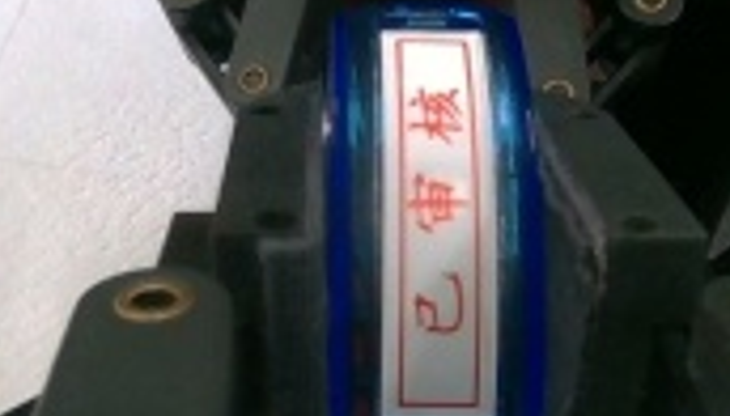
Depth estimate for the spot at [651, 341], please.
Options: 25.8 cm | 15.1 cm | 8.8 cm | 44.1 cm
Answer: 8.8 cm
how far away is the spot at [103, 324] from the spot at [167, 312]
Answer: 0.5 cm
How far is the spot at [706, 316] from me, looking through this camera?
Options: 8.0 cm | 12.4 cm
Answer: 8.0 cm
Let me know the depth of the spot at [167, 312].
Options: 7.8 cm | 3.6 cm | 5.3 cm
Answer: 7.8 cm
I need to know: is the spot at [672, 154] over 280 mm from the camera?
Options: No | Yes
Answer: Yes
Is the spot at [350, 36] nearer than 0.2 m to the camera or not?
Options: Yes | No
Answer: Yes
